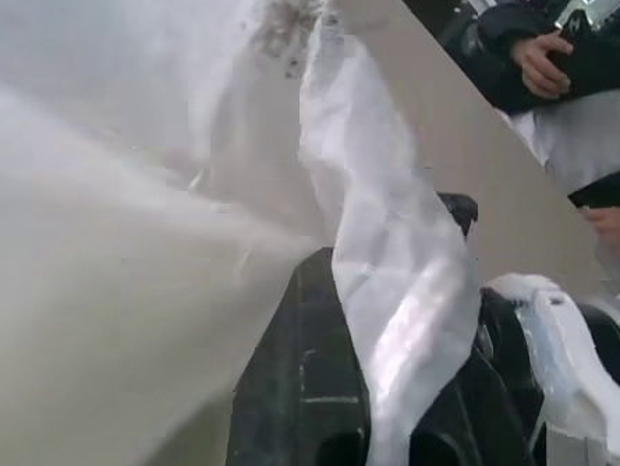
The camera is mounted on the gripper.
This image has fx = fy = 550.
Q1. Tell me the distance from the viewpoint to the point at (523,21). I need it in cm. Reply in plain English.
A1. From the viewpoint of this photo, the point at (523,21) is 102.1 cm away.

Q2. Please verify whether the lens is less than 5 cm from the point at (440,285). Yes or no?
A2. No

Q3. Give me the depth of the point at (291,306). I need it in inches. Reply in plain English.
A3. The point at (291,306) lies at roughly 2.7 in from the camera.

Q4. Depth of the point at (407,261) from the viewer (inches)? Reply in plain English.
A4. The camera sees the point at (407,261) at a depth of 2.7 in.

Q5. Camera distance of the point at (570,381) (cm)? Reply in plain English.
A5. The range from the camera to the point at (570,381) is 13.0 cm.

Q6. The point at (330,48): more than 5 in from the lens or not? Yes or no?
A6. No

